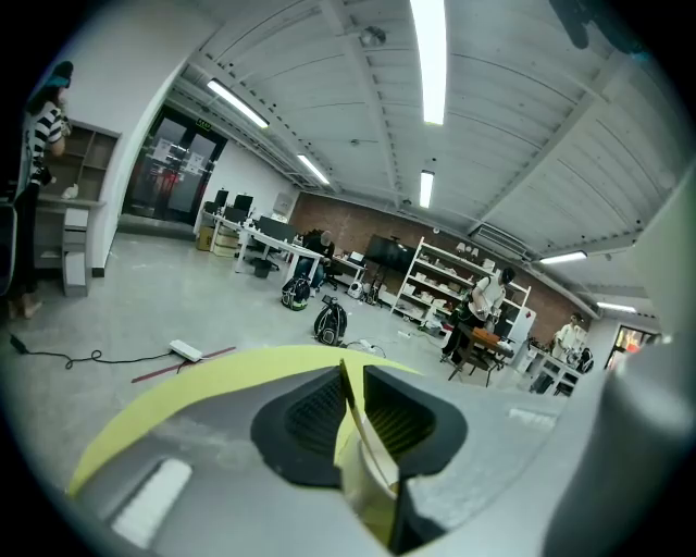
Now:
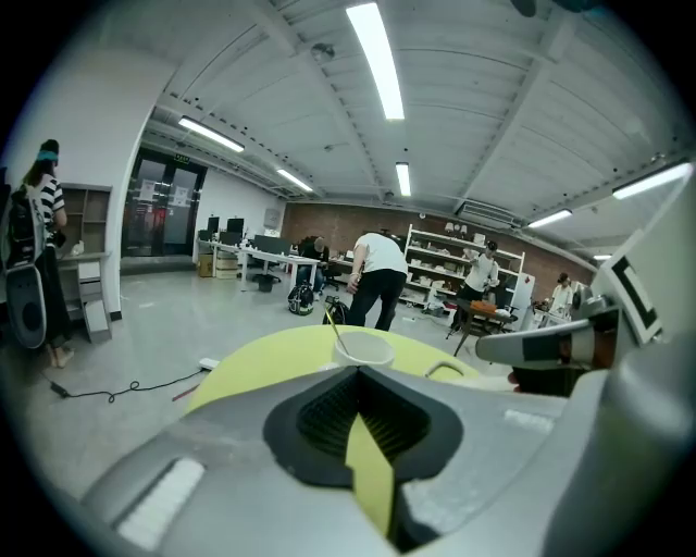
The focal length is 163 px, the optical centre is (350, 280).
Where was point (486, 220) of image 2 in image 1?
[499, 247]
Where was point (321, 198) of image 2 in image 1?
[336, 193]
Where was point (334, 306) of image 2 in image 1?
[330, 307]
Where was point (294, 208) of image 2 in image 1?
[306, 198]
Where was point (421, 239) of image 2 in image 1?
[430, 254]
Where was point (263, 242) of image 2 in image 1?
[268, 225]
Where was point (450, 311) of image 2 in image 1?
[447, 333]
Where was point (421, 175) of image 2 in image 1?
[443, 189]
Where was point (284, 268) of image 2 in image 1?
[285, 256]
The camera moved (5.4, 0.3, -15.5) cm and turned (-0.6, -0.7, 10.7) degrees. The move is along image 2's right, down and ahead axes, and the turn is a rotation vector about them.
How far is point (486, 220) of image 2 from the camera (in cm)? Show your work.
Same point in image 1: (499, 247)
Lens distortion: too large to triangulate
Estimated depth ≈ 296.6 cm
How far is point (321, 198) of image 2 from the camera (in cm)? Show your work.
Same point in image 1: (336, 193)
Lens distortion: small
With the camera's turn undone = (336, 193) rotated by (0.6, 0.7, -10.7) degrees = (322, 195)
Shift in y = 195 - 198 = -3 px, too small to triangulate
Estimated depth ≈ 471.7 cm
